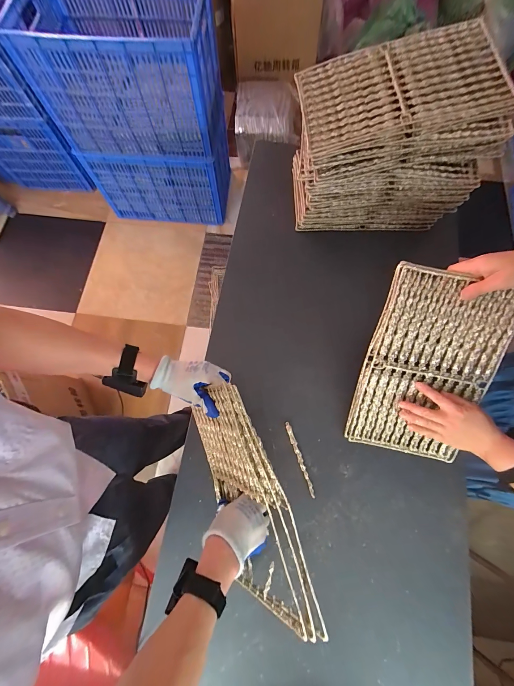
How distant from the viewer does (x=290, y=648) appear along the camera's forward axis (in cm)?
46.9

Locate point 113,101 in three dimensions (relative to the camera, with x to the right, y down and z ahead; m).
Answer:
(-0.534, -0.896, 1.059)

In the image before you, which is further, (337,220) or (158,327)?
(158,327)

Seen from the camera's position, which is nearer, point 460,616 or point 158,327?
point 460,616

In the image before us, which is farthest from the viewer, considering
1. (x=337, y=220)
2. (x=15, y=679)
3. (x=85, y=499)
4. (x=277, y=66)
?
(x=277, y=66)

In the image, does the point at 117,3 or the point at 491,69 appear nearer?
the point at 491,69

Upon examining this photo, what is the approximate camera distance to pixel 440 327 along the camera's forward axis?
0.485 m

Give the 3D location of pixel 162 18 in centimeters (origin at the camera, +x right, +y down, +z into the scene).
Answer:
(-37.5, -127.9, 113.5)

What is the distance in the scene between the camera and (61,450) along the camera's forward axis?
1.118ft

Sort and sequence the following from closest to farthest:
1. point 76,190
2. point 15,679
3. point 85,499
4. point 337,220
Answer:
point 15,679
point 85,499
point 337,220
point 76,190

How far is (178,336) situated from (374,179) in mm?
1120

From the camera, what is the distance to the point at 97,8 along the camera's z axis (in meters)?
1.116

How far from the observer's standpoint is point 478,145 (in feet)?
1.734

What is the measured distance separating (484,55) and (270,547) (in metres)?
0.992

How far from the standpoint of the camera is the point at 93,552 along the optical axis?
1.486 ft

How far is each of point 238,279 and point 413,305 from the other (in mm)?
445

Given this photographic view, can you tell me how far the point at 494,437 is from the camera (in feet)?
1.518

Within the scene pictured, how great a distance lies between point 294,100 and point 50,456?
7.074 ft

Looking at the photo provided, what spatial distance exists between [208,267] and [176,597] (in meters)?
1.404

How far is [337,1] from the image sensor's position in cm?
173.7

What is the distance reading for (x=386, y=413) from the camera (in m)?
0.544

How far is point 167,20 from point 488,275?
154.9 cm

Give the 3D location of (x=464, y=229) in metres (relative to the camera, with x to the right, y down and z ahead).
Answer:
(0.990, -0.538, 1.305)
